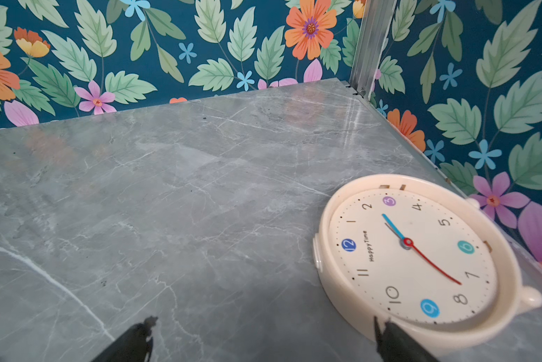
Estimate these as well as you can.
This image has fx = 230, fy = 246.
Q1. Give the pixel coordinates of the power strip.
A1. No power strip visible.

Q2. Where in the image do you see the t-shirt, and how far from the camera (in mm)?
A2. No t-shirt visible.

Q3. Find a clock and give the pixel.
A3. <412, 252>

